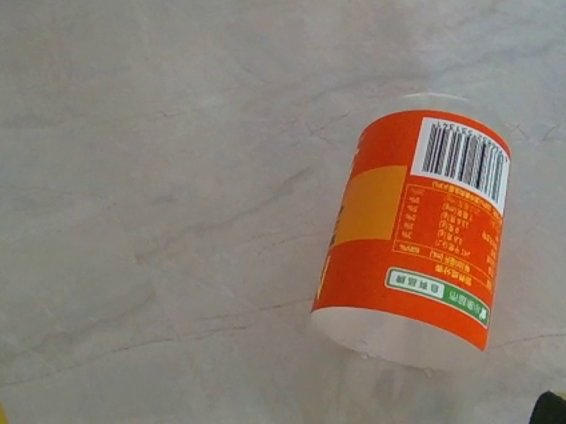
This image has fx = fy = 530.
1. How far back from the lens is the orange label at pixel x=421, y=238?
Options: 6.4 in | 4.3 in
6.4 in
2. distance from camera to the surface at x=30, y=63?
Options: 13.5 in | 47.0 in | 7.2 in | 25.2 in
13.5 in
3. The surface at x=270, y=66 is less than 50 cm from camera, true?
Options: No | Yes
Yes
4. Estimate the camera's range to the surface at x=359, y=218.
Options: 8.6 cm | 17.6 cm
17.6 cm
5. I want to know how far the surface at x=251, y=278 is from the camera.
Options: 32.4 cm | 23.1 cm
23.1 cm
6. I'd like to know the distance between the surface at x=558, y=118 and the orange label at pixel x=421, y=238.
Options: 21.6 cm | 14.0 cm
14.0 cm
